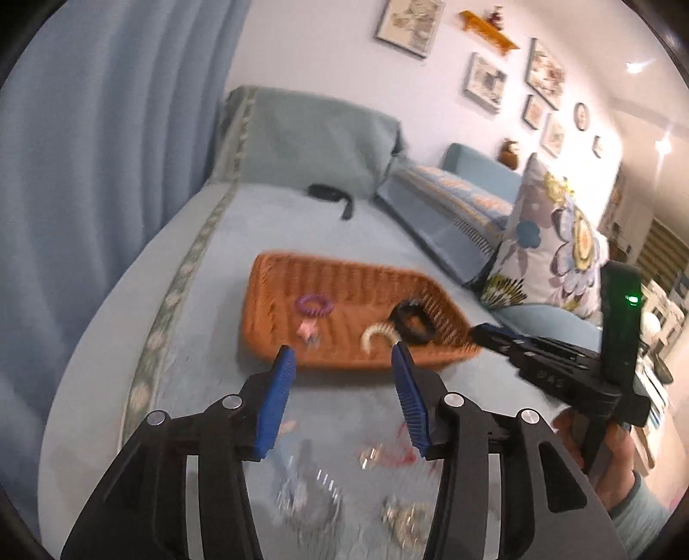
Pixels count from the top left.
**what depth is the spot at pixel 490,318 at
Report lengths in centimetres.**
Maybe 53 cm.

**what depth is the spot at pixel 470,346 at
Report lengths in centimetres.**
Maybe 30 cm.

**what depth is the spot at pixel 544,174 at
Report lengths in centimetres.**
Maybe 42 cm.

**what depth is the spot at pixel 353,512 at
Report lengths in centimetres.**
Maybe 17 cm.

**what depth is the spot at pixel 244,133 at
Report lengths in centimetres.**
Maybe 93 cm.

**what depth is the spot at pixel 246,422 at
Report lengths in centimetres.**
Maybe 7 cm.

